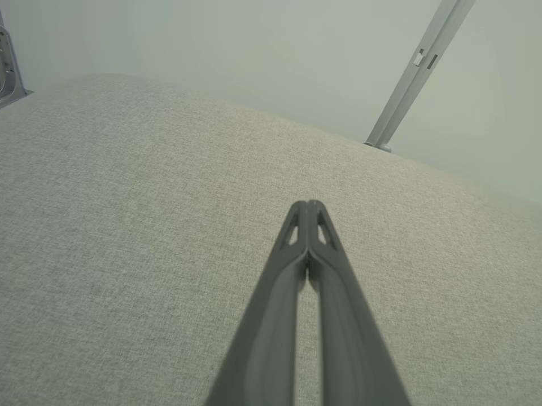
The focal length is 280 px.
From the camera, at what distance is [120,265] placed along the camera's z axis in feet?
0.683

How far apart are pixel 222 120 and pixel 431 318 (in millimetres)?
337

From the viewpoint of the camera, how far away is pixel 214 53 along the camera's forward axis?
0.674 meters

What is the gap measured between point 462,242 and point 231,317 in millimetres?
285

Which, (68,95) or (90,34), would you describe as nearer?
(68,95)

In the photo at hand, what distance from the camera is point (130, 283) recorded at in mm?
201

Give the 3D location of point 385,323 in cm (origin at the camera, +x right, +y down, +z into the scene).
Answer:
(9.4, 9.9, 22.0)

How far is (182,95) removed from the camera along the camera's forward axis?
1.383ft

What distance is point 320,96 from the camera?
70.5 centimetres

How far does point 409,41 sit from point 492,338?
0.626 metres

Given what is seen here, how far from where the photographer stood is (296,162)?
346mm

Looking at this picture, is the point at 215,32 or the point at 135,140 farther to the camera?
the point at 215,32

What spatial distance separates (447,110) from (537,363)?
65.0cm

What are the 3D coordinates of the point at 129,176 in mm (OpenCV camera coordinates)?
(-131, -26, 269)

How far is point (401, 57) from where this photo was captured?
2.016ft

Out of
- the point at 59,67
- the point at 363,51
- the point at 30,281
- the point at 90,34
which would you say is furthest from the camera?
the point at 59,67

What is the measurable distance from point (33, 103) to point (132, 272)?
0.280 meters

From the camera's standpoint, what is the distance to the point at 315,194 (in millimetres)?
309

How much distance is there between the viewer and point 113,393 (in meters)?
0.161

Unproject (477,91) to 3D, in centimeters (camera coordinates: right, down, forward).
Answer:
(52.9, -28.7, 63.9)

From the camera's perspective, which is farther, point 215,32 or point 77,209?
point 215,32

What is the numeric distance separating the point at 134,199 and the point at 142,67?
0.620 m

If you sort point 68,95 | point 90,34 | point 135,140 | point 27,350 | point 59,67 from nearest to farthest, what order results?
point 27,350 → point 135,140 → point 68,95 → point 90,34 → point 59,67
